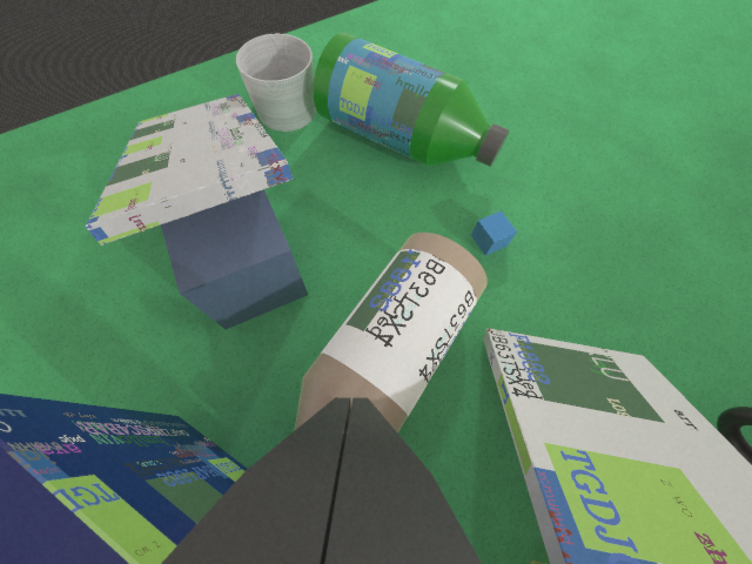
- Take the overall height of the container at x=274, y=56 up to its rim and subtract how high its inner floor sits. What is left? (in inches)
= 1.9
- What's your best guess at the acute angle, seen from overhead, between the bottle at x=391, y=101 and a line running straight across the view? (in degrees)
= 31
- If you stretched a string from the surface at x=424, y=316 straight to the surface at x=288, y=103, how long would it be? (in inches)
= 9.0
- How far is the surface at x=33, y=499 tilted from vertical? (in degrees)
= 90
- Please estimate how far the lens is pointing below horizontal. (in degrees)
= 65
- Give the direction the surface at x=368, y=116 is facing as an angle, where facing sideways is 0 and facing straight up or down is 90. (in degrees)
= 12
